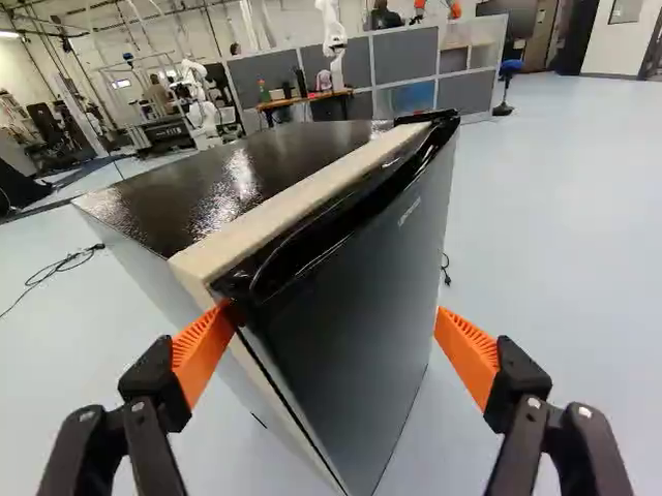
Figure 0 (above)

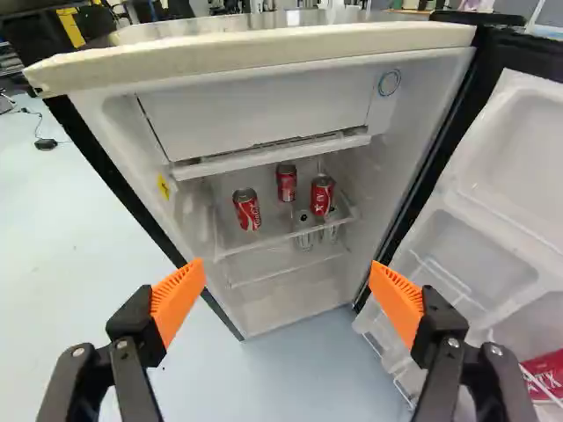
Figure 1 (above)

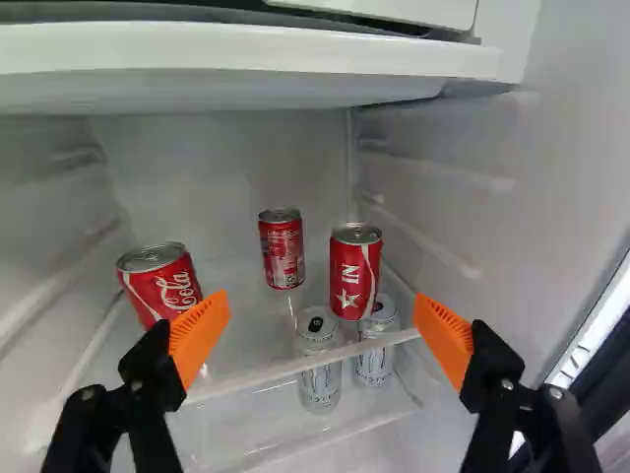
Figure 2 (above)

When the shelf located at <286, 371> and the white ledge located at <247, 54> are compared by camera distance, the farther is the shelf.
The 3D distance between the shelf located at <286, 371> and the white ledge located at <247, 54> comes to 24cm.
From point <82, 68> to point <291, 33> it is 9cm.
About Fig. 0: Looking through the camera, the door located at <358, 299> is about 26cm away.
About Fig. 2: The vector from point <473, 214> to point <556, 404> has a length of 16cm.
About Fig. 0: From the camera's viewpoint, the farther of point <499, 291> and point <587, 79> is point <587, 79>.
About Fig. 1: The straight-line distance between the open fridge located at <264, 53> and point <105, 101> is 15cm.
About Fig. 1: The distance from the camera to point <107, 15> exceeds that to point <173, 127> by 255cm.
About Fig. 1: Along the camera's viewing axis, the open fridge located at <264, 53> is 18cm out.
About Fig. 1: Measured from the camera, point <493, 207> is 26cm away.
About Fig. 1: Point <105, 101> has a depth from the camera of 18cm.
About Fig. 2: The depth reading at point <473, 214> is 22cm.
